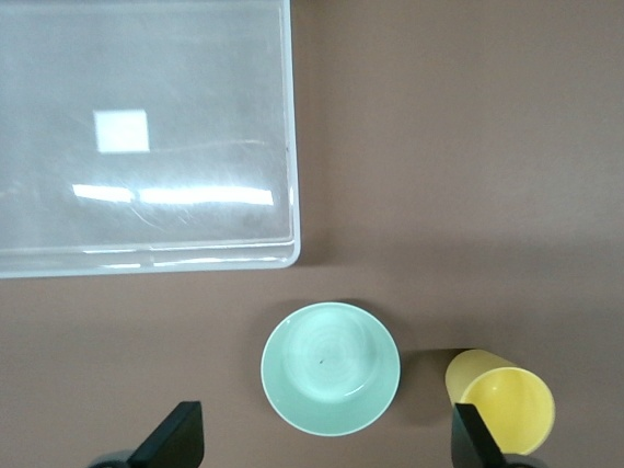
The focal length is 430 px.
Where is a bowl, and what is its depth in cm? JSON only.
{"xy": [330, 367], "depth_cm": 40.5}
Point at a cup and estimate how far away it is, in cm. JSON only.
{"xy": [503, 401], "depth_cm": 39.2}
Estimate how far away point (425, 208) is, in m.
0.393
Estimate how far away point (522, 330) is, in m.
0.410
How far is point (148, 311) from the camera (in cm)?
39.2
